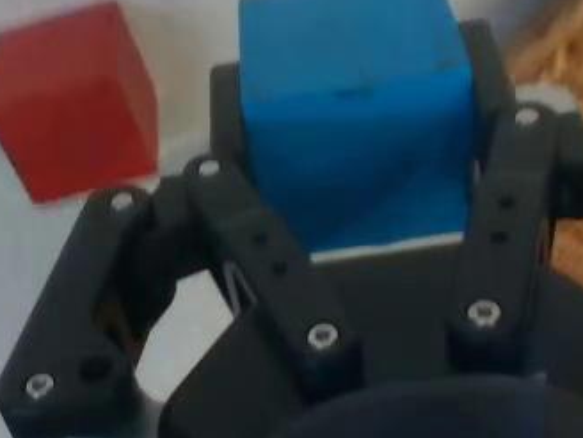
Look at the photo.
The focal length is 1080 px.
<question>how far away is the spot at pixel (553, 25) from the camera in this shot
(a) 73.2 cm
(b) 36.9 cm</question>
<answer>(b)</answer>
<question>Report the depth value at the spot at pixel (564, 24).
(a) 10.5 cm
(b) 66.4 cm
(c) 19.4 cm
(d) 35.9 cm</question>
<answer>(d)</answer>
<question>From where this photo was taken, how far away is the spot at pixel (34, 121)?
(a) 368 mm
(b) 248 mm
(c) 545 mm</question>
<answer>(a)</answer>
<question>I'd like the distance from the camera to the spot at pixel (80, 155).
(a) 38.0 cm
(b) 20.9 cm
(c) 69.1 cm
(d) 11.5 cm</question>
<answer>(a)</answer>
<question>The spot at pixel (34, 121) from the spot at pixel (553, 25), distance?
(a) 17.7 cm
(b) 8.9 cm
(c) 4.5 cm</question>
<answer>(a)</answer>
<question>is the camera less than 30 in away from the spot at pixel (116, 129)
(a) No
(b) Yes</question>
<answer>(b)</answer>
